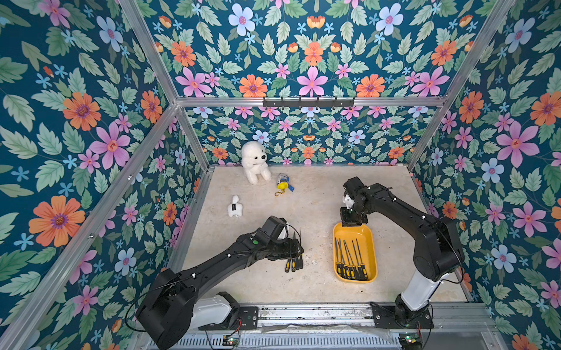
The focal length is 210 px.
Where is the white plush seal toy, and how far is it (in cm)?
(254, 156), 103.1 cm
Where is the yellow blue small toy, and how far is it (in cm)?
(282, 181), 109.6 cm
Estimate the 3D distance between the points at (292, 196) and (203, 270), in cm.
66.3
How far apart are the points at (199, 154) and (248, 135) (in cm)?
30.9
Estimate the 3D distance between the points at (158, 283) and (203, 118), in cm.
81.6
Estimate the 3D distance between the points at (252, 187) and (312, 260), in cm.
49.8
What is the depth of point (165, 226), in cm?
92.2
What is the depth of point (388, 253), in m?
0.913
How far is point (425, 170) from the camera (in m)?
1.131
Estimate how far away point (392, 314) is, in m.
0.752
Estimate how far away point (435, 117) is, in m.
1.005
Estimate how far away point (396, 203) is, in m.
0.590
